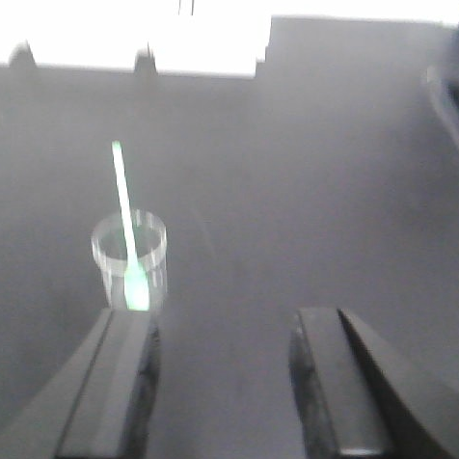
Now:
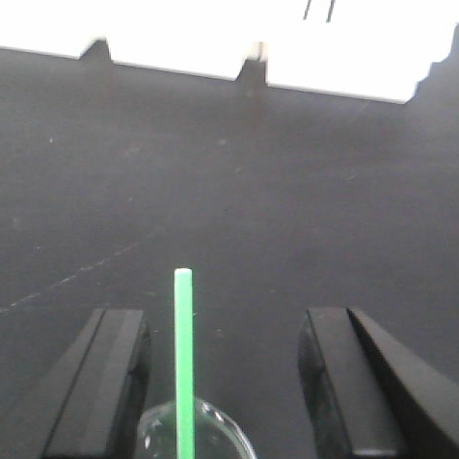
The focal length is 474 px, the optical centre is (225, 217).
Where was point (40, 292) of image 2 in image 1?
[20, 208]
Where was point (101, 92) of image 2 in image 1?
[32, 87]
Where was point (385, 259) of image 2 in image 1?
[239, 168]
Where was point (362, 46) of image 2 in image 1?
[215, 41]
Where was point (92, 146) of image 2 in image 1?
[33, 122]
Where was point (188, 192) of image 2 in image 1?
[109, 144]
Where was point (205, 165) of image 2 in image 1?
[119, 127]
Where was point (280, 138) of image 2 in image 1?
[169, 107]
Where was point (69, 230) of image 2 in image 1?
[31, 173]
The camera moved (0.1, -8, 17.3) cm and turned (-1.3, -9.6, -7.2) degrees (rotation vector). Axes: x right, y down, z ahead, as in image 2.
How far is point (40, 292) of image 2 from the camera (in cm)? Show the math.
In image 1: (20, 208)
Lens distortion: small
Corrected for the turn = (20, 208) rotated by (1.3, 9.6, 7.2) degrees = (111, 179)
Shift in y = 179 - 292 = -113 px
Pixels from centre = 179 - 217 = -38 px
Depth = (focal length × move down - pixels from centre × move ahead) / shift = (474 × (-8) - (-38) × 17.3) / (-113) = (-3792 - (-657.4)) / (-113) = -3134.6 / (-113) = 27.7 cm
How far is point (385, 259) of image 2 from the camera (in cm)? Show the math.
In image 1: (239, 168)
Lens distortion: small
Corrected for the turn = (239, 168) rotated by (1.3, 9.6, 7.2) degrees = (327, 163)
Shift in y = 163 - 259 = -96 px
Pixels from centre = 163 - 217 = -54 px
Depth = (focal length × move down - pixels from centre × move ahead) / shift = (474 × (-8) - (-54) × 17.3) / (-96) = (-3792 - (-934.2)) / (-96) = -2857.8 / (-96) = 29.8 cm
